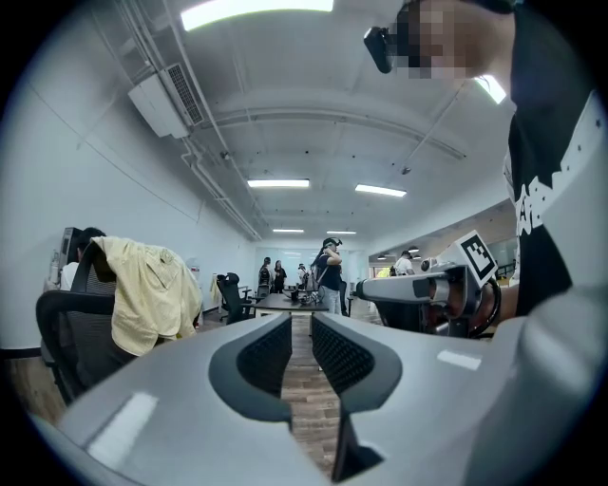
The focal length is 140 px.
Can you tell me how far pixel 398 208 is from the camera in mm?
4826

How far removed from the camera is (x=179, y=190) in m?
2.180

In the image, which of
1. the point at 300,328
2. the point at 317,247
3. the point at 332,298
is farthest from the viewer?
the point at 317,247

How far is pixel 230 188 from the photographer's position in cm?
379.5

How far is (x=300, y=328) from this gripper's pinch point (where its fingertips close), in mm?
3221

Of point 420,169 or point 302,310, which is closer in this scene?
point 302,310

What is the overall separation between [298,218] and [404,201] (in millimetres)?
4061

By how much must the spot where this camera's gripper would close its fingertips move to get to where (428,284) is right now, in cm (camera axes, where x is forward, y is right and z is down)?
(2.5, 14.1, -0.4)

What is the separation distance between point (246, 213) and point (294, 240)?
2.167 metres

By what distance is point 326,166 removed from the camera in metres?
3.304

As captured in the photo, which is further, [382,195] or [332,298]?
[382,195]

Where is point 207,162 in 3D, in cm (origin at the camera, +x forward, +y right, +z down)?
(262.8, -215.1, -180.8)

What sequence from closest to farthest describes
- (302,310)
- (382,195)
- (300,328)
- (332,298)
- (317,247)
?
(302,310) < (332,298) < (300,328) < (382,195) < (317,247)

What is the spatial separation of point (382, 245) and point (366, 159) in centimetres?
344.3

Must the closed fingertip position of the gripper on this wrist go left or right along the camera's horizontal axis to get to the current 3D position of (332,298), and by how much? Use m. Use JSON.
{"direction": "right", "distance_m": 0.365}

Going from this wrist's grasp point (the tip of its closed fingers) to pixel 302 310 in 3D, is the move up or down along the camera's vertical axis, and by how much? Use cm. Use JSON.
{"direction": "down", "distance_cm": 68.8}

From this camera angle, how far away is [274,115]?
1859 millimetres

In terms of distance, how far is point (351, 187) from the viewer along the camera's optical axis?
408.2 cm

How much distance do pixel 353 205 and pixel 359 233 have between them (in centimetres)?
128.6

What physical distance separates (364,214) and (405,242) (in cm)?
205.5

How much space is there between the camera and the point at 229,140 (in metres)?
2.416

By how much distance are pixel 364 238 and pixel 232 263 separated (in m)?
5.146

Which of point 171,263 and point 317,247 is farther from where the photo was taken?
point 317,247

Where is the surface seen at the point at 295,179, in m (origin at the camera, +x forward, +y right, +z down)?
(2.579, -0.142, -1.196)

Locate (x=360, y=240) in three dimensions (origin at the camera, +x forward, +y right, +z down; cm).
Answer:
(569.0, 235.4, -9.9)

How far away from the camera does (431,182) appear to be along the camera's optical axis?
3.127 metres

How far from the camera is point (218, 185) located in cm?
261.6
